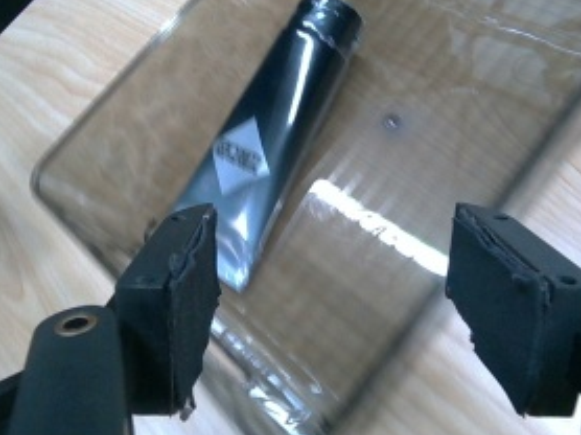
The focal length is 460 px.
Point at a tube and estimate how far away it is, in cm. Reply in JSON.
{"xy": [270, 139], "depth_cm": 21.8}
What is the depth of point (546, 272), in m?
0.071
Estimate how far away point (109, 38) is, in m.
0.326
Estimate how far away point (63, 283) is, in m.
0.257
